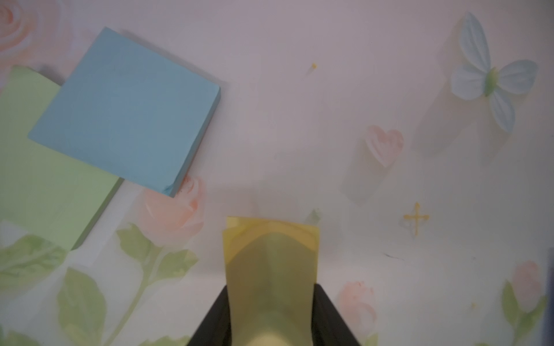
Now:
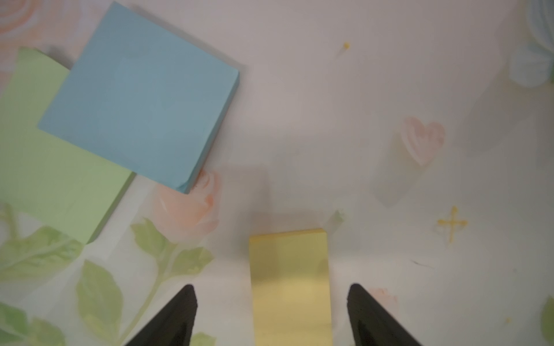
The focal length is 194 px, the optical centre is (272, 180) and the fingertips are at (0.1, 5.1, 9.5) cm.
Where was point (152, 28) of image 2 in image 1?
[141, 51]
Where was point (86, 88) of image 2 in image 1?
[78, 102]
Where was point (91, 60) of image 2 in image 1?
[83, 78]
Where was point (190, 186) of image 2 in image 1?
[175, 190]
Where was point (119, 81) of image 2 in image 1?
[110, 96]
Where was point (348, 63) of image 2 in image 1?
[316, 80]
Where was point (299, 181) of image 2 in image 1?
[278, 184]
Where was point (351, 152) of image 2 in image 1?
[322, 157]
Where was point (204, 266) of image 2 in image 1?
[189, 268]
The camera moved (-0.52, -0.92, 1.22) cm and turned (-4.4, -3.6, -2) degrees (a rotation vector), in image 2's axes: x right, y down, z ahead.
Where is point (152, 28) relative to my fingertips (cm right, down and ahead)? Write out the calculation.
In image 1: (141, 51)
Lens distortion: small
With the camera's turn undone = (141, 51) rotated by (4.4, 3.6, 2) degrees = (156, 30)
Shift in x = 156 - 152 = 4 px, too small to triangulate
Depth by eye ~ 11.1 cm
Right of the camera ~ -6.9 cm
Down from the camera ~ -8.2 cm
Offset = (right, down, depth) - fingertips = (-6.9, -8.2, 11.1) - (0.1, 5.1, 9.5) = (-7.0, -13.3, 1.6) cm
Between the fingers? no
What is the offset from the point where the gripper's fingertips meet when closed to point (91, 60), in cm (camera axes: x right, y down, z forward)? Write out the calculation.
In image 1: (83, 78)
Lens distortion: small
With the camera's turn undone = (83, 78) rotated by (4.4, 3.6, 2) degrees = (102, 58)
Shift in x = 102 - 91 = 11 px
Pixels from centre = 102 - 272 = -170 px
Depth = (focal length * move right - pixels from centre * move ahead) / shift = (194 * (-0.52) - (-170) * 1.22) / 11 = (-100.88 - (-207.4)) / 11 = 106.52 / 11 = 9.7 cm
Right of the camera ~ -9.1 cm
Down from the camera ~ -5.6 cm
Offset = (right, down, depth) - fingertips = (-9.1, -5.6, 9.7) - (0.1, 5.1, 9.5) = (-9.2, -10.7, 0.2) cm
Between the fingers? no
